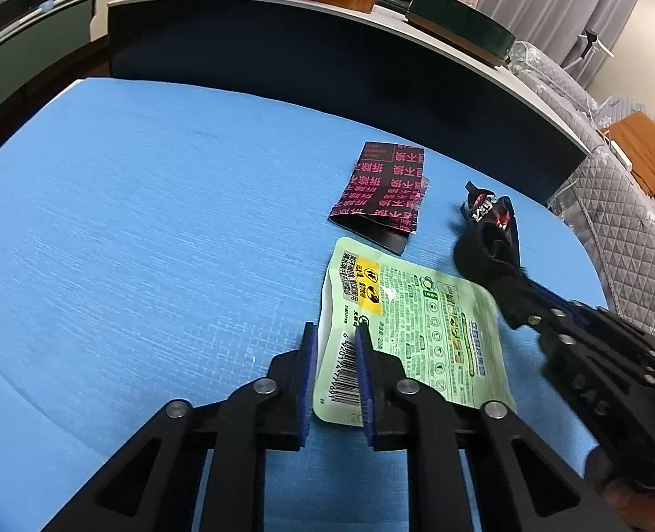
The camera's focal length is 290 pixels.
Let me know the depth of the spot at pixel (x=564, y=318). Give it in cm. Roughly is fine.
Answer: 10 centimeters
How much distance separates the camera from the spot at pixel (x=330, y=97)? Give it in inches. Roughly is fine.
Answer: 10 inches
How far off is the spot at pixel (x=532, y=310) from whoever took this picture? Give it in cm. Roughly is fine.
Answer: 12 centimeters
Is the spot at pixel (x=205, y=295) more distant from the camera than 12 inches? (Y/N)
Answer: N
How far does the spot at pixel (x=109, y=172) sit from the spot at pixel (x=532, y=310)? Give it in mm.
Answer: 267 millimeters
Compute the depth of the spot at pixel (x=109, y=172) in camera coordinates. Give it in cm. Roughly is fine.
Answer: 15 centimeters
